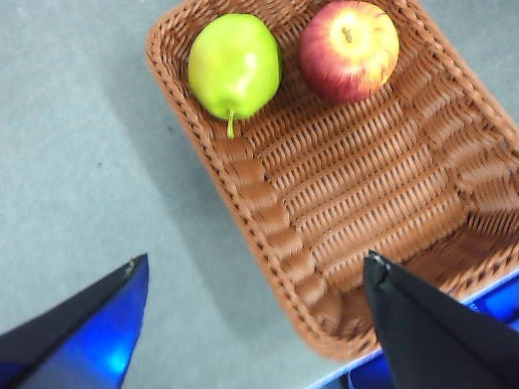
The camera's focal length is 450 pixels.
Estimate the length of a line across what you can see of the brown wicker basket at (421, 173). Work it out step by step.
Physical size ≈ 19.8 cm
Edges: (227, 205), (465, 65)
Apparent size = √((465 − 227)² + (205 − 65)²) = 276 px
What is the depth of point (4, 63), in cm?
46.1
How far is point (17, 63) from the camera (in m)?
0.46
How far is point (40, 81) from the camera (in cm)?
45.0
